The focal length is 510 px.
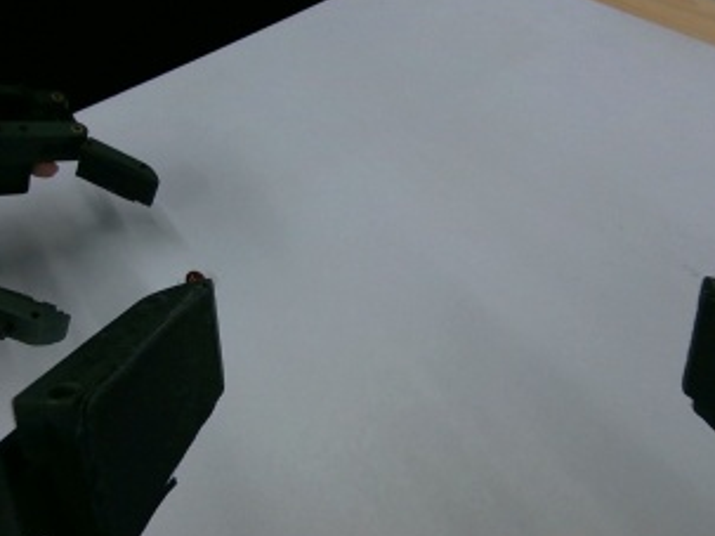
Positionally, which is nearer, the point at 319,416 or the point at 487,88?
the point at 319,416

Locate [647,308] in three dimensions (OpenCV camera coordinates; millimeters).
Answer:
(131, 18, 220)

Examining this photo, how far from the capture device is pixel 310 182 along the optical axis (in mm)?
310

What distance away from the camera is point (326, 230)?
28.4cm

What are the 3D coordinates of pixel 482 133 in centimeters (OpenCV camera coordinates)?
(7.8, -8.4, 31.2)

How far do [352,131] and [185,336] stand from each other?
0.28 meters

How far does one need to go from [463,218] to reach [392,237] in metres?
0.04

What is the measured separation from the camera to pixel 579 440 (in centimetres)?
19.2

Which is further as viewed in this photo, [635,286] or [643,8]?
[643,8]

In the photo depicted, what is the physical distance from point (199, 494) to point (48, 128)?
0.19 m

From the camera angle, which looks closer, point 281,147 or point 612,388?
point 612,388

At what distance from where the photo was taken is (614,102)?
310 millimetres

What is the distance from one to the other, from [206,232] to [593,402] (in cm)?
21.9

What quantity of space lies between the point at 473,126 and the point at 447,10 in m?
0.16

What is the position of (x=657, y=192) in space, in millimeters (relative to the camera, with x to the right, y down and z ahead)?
(160, -40, 259)

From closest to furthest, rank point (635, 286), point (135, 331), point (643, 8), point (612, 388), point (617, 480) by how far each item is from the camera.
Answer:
point (135, 331) < point (617, 480) < point (612, 388) < point (635, 286) < point (643, 8)

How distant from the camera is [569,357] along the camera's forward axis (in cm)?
21.3

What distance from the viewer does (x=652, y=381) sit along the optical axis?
7.88 inches

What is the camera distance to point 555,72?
0.34 metres

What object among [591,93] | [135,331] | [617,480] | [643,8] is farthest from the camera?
[643,8]

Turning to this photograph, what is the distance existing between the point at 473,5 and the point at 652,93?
0.17 m

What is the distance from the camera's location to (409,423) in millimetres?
209

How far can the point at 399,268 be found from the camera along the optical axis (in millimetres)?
259
